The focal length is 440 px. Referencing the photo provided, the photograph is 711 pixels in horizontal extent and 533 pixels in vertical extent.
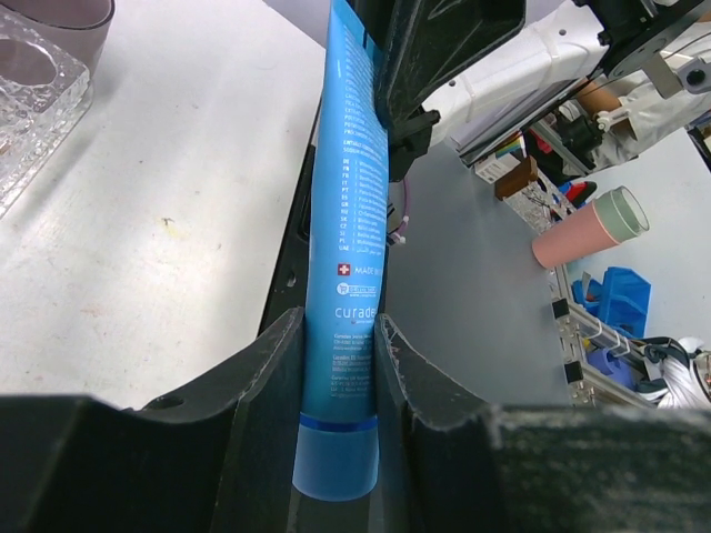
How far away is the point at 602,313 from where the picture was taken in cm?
207.8

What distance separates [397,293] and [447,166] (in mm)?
321

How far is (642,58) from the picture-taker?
44.5 centimetres

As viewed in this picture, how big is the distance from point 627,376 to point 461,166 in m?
0.51

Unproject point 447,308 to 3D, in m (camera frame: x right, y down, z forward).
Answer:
(0.123, 0.048, 0.571)

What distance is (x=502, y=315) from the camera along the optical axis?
0.65 metres

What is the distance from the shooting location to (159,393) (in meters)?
0.31

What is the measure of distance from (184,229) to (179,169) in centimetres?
6.4

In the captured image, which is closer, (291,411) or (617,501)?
(617,501)

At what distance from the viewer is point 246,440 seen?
0.07 meters

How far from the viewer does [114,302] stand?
0.32m

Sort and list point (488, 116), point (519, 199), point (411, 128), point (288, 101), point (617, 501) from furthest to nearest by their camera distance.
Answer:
point (519, 199) > point (488, 116) > point (288, 101) > point (411, 128) > point (617, 501)

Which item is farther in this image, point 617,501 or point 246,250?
point 246,250

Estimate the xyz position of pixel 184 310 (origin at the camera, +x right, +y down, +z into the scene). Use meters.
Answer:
(-0.136, 0.031, 0.352)

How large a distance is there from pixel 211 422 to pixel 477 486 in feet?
0.12

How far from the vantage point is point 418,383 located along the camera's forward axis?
0.280ft

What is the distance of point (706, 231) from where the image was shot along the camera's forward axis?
215.4 centimetres
